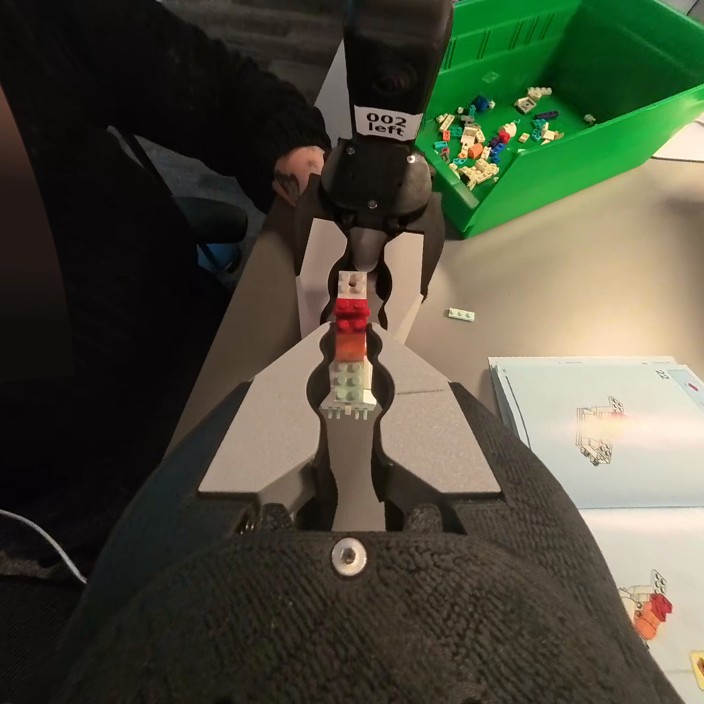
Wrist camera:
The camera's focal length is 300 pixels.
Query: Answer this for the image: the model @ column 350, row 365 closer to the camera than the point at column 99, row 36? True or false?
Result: true
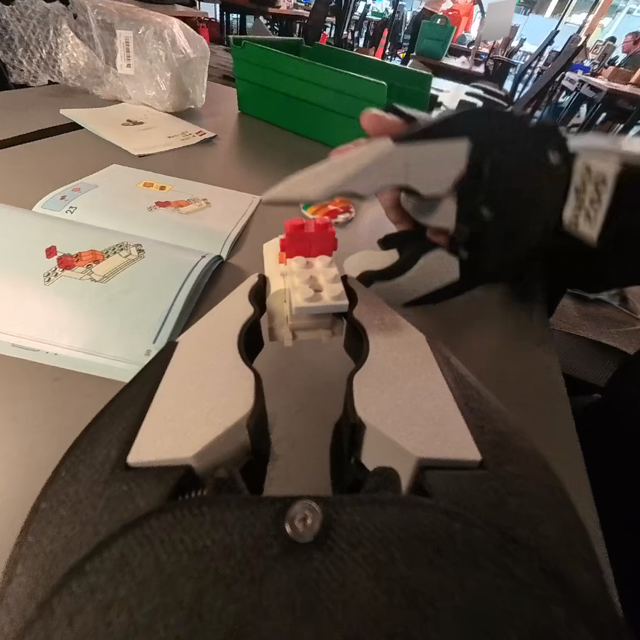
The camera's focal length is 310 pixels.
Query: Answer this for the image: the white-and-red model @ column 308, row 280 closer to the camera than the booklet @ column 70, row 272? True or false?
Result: true
